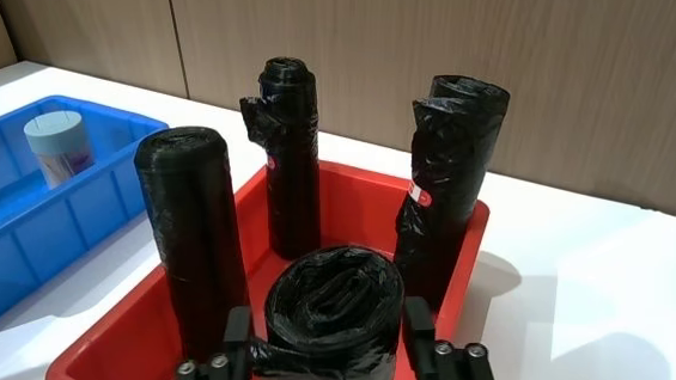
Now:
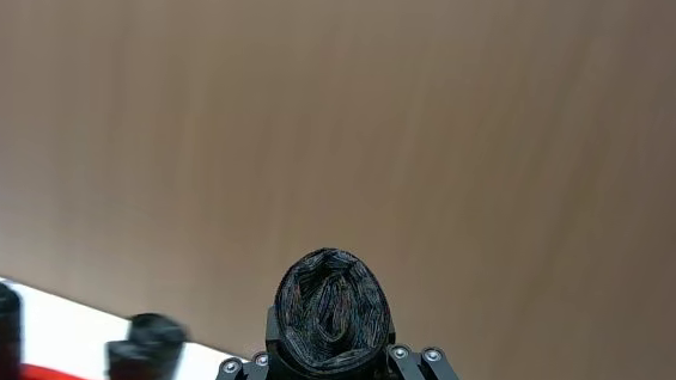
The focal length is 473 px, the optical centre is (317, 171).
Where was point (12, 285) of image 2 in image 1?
hidden
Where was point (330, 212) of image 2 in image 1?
out of view
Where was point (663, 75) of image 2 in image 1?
out of view
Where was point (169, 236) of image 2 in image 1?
[422, 39]
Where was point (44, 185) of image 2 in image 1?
[282, 7]
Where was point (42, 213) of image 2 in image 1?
[283, 40]
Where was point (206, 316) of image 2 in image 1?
hidden
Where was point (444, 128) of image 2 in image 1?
out of view
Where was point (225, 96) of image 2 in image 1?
out of view
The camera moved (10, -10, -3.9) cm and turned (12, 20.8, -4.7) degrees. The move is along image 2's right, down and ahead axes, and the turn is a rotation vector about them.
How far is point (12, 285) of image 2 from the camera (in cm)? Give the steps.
Match in image 1: hidden, so can't triangulate
Estimated depth ≈ 58.9 cm
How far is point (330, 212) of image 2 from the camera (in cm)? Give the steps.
Match in image 1: out of view, so can't triangulate
Estimated depth ≈ 47.5 cm
